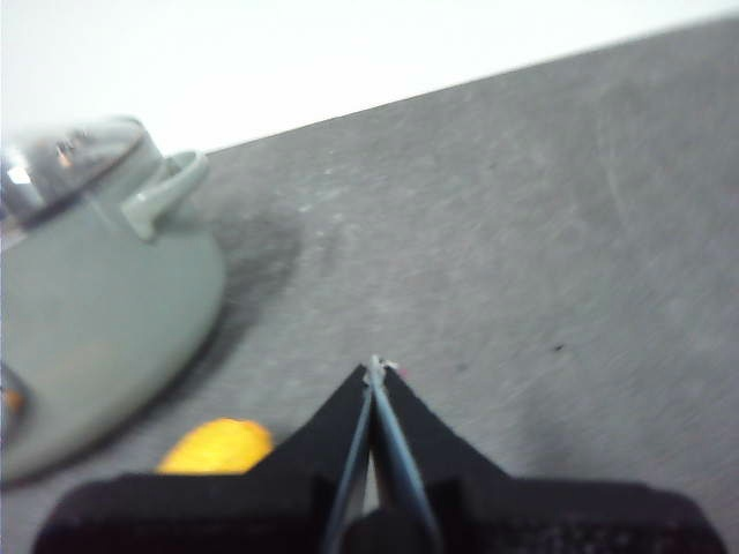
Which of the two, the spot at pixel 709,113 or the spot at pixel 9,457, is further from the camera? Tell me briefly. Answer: Looks like the spot at pixel 709,113.
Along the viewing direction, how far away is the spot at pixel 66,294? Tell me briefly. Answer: Close to 27.1cm.
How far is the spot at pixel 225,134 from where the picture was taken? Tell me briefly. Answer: Estimated at 76.9cm.
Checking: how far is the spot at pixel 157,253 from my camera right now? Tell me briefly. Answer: 31.4cm or so.
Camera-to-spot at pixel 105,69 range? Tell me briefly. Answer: Looks like 71.7cm.
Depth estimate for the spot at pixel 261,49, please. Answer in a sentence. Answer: It's roughly 69.5cm from the lens.
